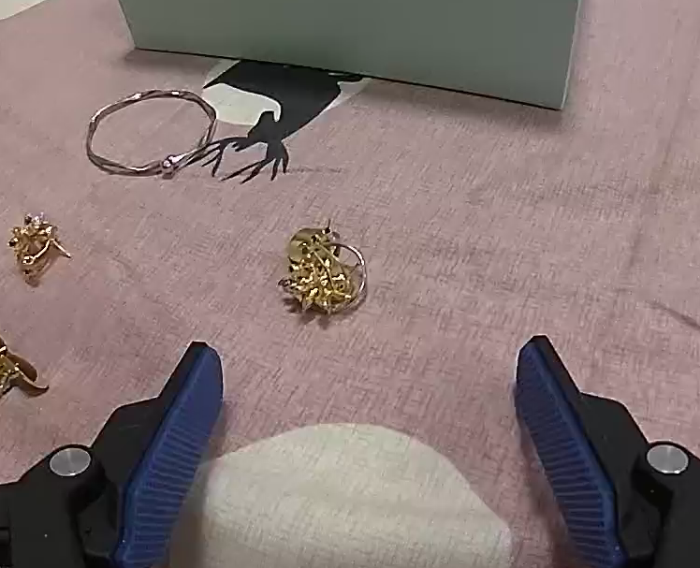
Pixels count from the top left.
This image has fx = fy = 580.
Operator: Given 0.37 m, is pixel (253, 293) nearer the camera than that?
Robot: yes
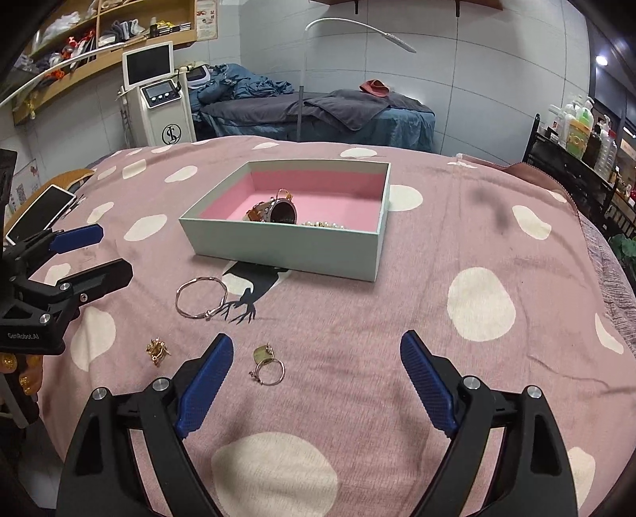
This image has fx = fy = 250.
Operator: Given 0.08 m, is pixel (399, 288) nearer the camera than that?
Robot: no
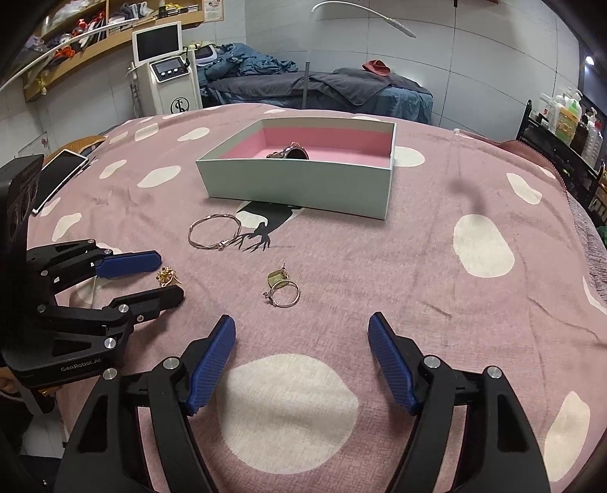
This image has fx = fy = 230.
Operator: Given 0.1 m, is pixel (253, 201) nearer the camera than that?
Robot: no
